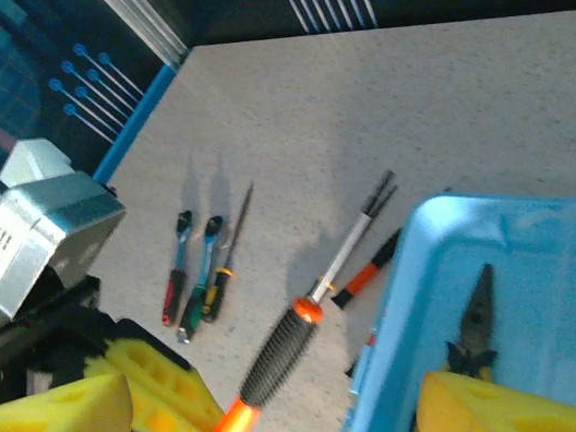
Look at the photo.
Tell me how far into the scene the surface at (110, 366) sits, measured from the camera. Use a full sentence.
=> Looking through the camera, the surface at (110, 366) is about 16.2 cm away.
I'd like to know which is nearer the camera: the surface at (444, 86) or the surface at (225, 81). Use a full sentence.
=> The nearer to the camera, of the surface at (444, 86) and the surface at (225, 81), is the surface at (444, 86).
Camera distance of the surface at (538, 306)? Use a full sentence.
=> From the lens, the surface at (538, 306) is about 30.1 cm away.
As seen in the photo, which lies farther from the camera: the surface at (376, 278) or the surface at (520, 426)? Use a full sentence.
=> From the camera's viewpoint, the farther of the surface at (376, 278) and the surface at (520, 426) is the surface at (376, 278).
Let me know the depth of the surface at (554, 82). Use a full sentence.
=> In this image, the depth of the surface at (554, 82) is roughly 38.8 cm.
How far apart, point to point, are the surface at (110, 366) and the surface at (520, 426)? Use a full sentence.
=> The actual distance between the surface at (110, 366) and the surface at (520, 426) is close to 14.4 cm.
